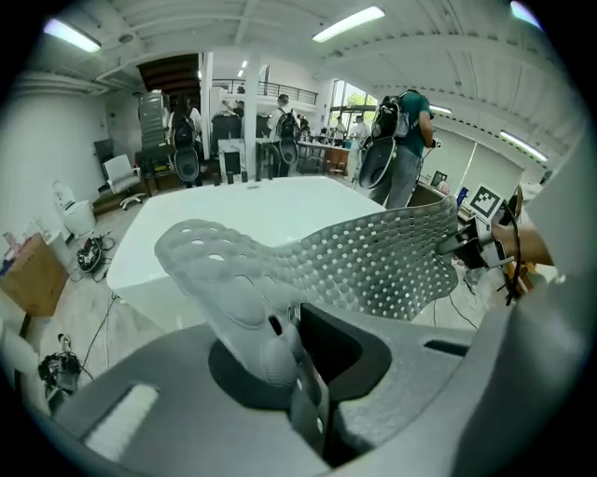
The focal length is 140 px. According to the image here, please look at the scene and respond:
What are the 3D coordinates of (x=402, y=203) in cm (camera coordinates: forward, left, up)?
(107.4, -94.1, 30.1)

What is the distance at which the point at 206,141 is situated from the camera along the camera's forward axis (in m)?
2.289

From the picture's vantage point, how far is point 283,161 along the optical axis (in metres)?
2.426

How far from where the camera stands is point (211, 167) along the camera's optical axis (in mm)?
2337

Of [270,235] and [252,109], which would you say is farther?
[252,109]

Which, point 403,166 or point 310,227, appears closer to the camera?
point 310,227

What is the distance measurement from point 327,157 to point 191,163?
10.695 ft

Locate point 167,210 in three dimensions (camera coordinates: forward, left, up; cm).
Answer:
(57.9, 68.2, 14.2)

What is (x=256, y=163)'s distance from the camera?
2.809m

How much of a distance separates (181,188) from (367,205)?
3.117 m

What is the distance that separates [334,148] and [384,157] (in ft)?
9.935

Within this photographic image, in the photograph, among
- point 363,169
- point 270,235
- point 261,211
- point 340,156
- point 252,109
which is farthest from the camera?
point 340,156

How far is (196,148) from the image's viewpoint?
1519mm

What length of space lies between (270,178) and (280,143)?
158.0cm

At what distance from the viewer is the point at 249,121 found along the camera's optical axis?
7.268ft

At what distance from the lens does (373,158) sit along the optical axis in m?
1.016

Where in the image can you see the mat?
[373, 261]

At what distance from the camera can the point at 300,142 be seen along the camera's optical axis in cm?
304.8
